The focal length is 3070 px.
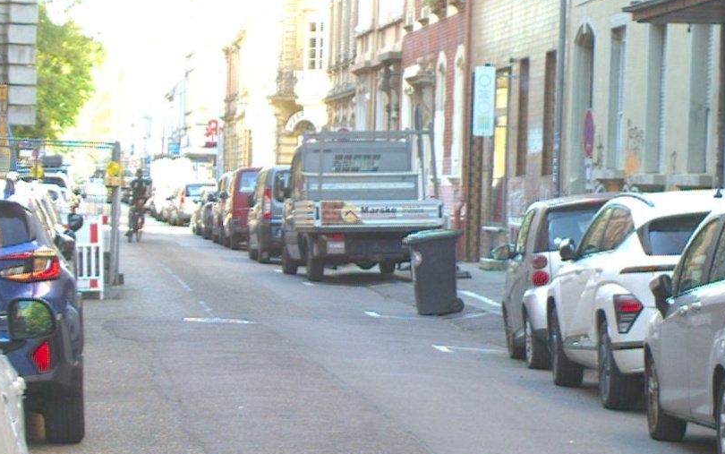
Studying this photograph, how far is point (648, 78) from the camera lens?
44285 millimetres

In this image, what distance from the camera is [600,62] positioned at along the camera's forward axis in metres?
48.0

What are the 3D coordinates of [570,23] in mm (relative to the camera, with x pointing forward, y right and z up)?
(50516, 3412, 3307)

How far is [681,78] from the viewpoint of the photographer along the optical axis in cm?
4135

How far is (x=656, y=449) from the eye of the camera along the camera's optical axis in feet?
62.1

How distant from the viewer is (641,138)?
44286mm

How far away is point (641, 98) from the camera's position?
44278 millimetres

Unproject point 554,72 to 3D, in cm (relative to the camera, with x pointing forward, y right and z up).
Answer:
(5330, 332, 265)

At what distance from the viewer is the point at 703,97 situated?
129ft

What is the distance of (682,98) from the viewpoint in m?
41.4

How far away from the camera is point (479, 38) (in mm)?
63351

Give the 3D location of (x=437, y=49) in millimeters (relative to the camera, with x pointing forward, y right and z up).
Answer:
(71362, 1723, 4085)
